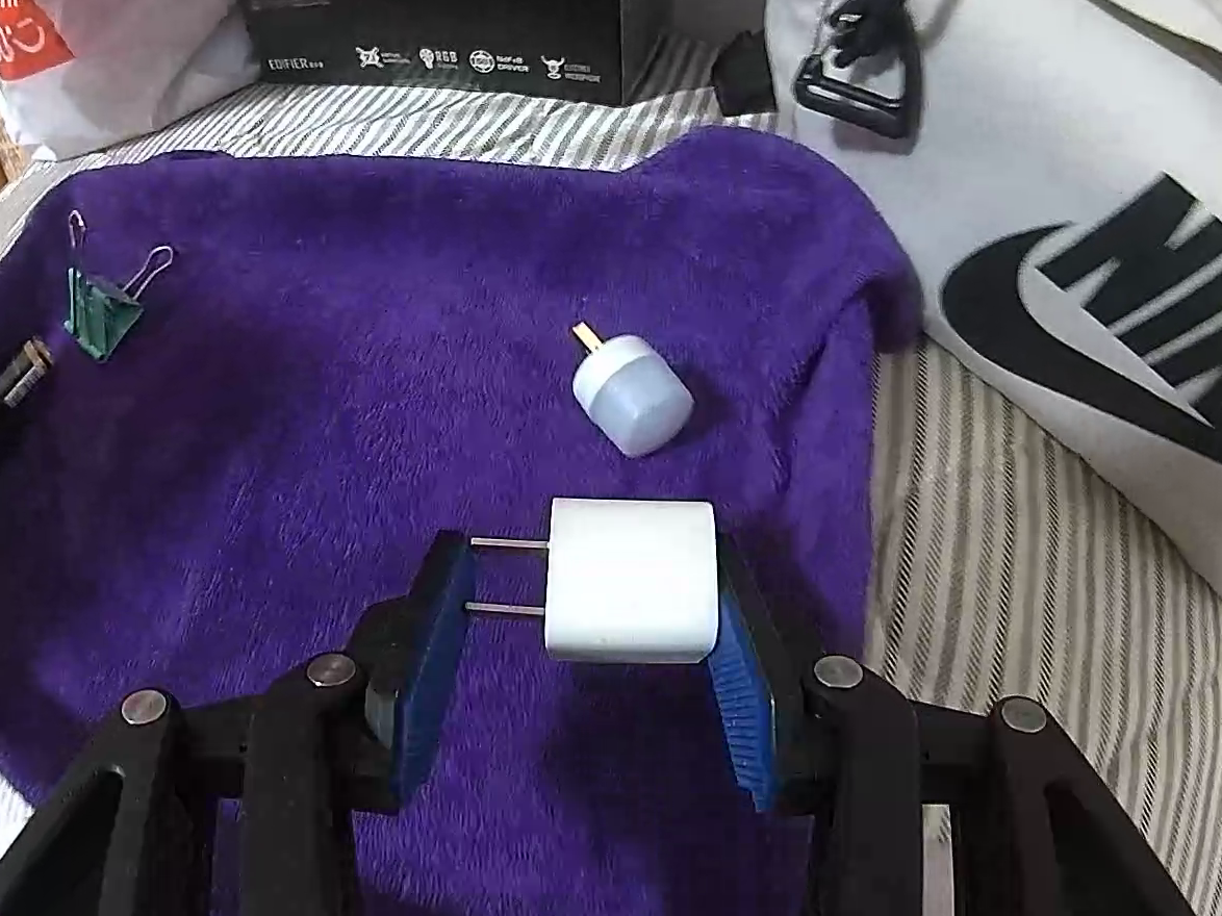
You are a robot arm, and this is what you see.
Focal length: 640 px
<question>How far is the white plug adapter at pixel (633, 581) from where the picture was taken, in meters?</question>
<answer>0.100 meters.</answer>
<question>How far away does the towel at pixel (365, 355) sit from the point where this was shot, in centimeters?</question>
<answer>18.5 centimeters.</answer>
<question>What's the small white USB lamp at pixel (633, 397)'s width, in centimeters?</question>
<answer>2.2 centimeters.</answer>
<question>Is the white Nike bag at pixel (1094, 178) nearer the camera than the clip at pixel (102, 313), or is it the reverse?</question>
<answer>The white Nike bag.</answer>
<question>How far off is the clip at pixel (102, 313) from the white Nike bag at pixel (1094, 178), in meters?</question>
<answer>0.301 meters.</answer>
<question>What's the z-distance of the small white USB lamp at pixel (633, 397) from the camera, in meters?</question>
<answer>0.148 meters.</answer>
